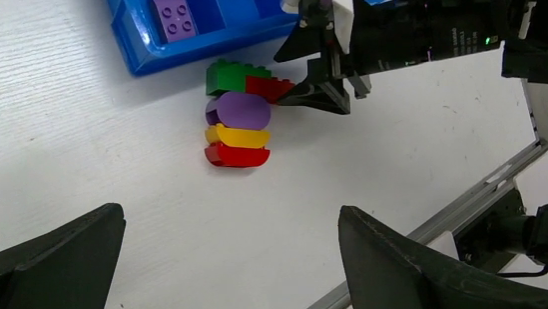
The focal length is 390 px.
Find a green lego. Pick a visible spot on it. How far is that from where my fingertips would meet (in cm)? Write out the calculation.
Where the fingertips would meet: at (228, 214), depth ~ 14.9 cm
Green lego: at (225, 75), depth ~ 40.4 cm
Ahead = object depth - fingertip depth = 40.4 - 14.9 = 25.5 cm
Right of the fingertips ~ -1.3 cm
Down from the fingertips ~ -11.4 cm
Total distance = sqrt(ahead**2 + right**2 + down**2) = sqrt(25.5**2 + (-1.3)**2 + (-11.4)**2) = 28.0 cm
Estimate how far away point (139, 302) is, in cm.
38.5
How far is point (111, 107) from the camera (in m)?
0.379
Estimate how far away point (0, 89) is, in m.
0.336
